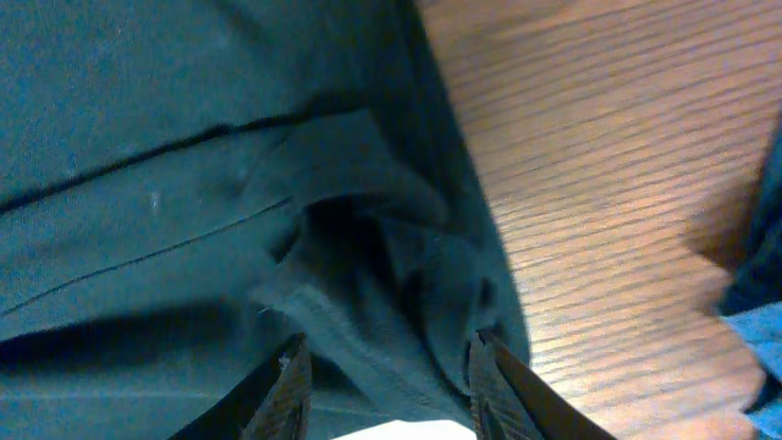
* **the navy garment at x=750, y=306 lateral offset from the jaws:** Right by 11.4 cm.
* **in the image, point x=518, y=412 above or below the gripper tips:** Below.
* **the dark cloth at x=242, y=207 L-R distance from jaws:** Left by 5.2 cm.
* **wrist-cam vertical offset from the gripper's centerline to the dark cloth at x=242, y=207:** Up by 1.6 cm.
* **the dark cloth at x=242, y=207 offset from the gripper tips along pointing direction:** 5.7 cm.
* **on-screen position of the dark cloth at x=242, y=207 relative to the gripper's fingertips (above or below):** Above.
